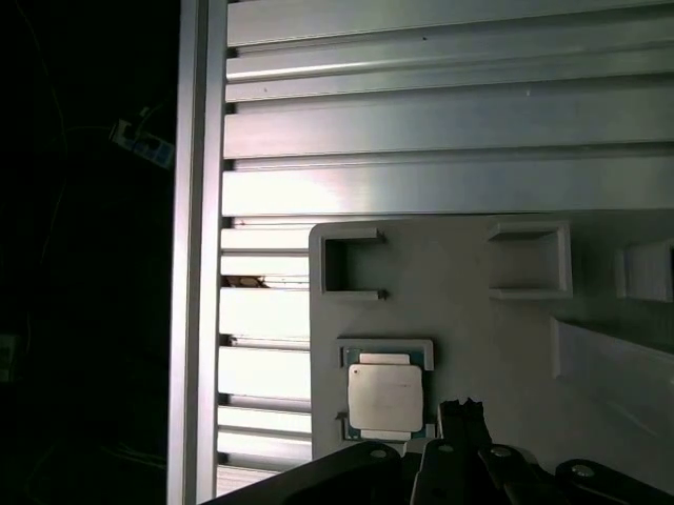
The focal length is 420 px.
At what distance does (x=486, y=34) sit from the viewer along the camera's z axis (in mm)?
244

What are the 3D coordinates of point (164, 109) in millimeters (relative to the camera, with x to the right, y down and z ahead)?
(-459, -407, 1119)

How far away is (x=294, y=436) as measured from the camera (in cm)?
26.0

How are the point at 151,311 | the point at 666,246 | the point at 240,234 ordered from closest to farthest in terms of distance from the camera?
1. the point at 666,246
2. the point at 240,234
3. the point at 151,311

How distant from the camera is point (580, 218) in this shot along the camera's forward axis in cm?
22.4

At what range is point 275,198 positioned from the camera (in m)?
0.273

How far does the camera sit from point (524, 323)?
0.228 metres

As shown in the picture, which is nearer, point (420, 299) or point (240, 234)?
point (420, 299)

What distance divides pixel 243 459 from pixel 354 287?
13.5cm

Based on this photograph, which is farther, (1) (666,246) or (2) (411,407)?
(2) (411,407)

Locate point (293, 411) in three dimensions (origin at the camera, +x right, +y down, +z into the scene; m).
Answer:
(-0.026, 0.096, 0.263)

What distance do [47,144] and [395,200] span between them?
1.360 m

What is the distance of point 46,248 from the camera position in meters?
1.211

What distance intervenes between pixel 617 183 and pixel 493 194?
0.209 ft

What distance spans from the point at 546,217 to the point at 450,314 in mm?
75

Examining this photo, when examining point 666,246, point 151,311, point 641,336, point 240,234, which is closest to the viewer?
point 666,246

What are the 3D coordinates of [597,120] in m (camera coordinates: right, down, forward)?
(0.144, -0.077, 0.227)

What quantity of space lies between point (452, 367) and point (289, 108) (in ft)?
0.628

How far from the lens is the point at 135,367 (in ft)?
3.667

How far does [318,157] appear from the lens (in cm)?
26.8

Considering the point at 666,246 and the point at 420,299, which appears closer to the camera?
the point at 666,246

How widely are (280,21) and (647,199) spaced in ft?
0.808

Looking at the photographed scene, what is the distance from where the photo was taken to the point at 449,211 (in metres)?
0.246
